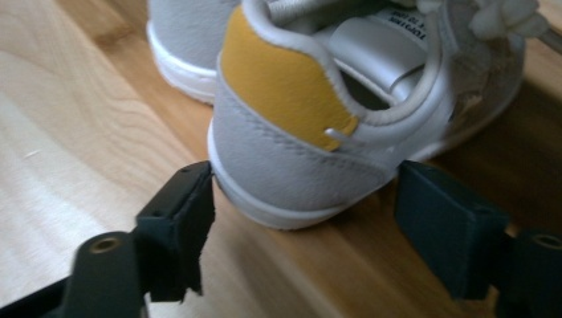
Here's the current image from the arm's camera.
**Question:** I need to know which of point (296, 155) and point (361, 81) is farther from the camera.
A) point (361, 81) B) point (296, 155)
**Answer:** A)

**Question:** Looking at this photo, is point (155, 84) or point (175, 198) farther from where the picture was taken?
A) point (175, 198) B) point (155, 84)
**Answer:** B)

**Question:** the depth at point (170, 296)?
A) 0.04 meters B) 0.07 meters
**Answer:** B)

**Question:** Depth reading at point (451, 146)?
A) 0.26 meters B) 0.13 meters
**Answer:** B)

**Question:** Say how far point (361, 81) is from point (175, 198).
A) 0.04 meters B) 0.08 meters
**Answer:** B)

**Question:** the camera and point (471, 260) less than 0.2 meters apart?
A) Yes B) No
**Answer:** A)

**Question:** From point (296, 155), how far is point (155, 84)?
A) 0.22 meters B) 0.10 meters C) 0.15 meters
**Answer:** B)

